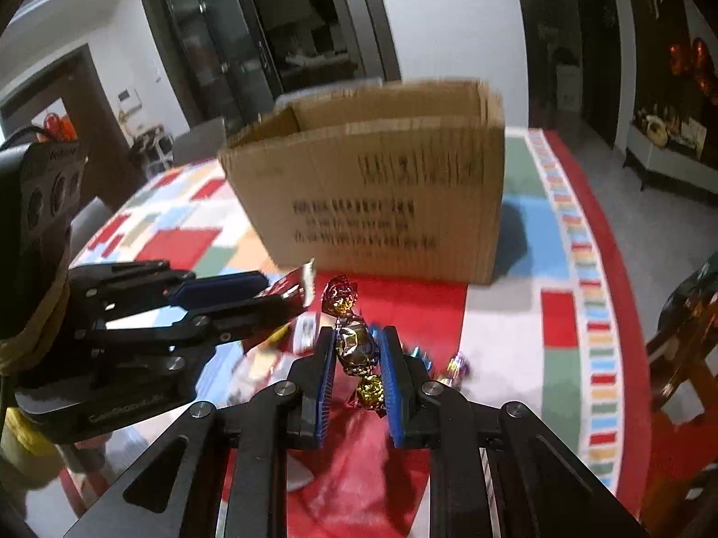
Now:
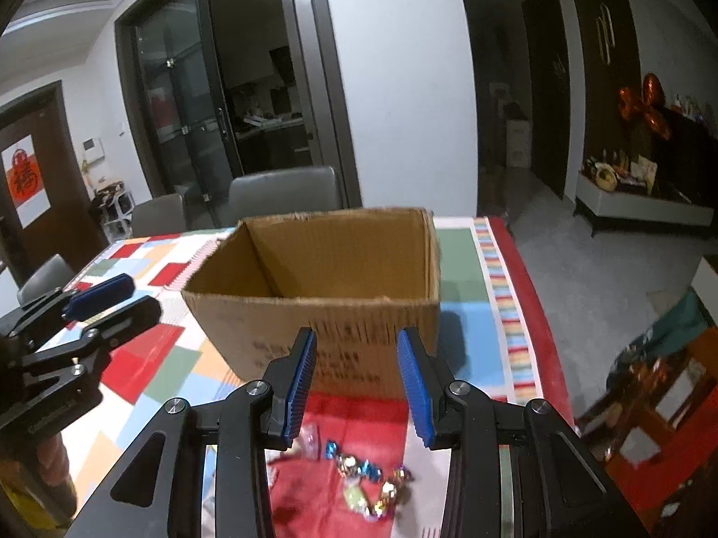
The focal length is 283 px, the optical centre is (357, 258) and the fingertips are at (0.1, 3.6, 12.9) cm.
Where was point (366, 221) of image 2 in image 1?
[420, 93]
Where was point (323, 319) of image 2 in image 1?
[375, 151]
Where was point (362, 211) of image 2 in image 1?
[415, 84]
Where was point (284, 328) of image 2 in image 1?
[329, 174]
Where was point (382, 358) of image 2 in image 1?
[442, 210]
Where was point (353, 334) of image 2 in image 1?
[409, 171]
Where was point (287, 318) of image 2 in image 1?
[334, 157]
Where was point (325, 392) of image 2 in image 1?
[371, 272]
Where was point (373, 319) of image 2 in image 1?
[433, 146]
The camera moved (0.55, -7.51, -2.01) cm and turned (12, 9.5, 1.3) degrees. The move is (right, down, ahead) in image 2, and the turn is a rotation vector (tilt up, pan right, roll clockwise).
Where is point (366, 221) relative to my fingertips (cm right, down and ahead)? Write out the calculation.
Same point in image 1: (420, 93)
Lens distortion: too large to triangulate
Estimated depth ≈ 31.1 cm
Right of the camera = (x - centre x) * depth / focal length = (366 - 357) * 31.1 / 283 = 1.0 cm
Down from the camera = (y - centre y) * depth / focal length = (221 - 258) * 31.1 / 283 = -4.1 cm
Offset = (right, down, depth) - fingertips = (1.0, -4.1, 31.1) - (0.1, 3.6, 12.9) = (0.9, -7.7, 18.2) cm
Between the fingers? no
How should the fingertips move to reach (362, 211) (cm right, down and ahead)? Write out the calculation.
Same point in image 1: (415, 84)
Lens distortion: too large to triangulate
Estimated depth ≈ 30.8 cm
Right of the camera = (x - centre x) * depth / focal length = (362 - 357) * 30.8 / 283 = 0.5 cm
Down from the camera = (y - centre y) * depth / focal length = (211 - 258) * 30.8 / 283 = -5.1 cm
Offset = (right, down, depth) - fingertips = (0.5, -5.1, 30.8) - (0.1, 3.6, 12.9) = (0.4, -8.7, 17.9) cm
Between the fingers? no
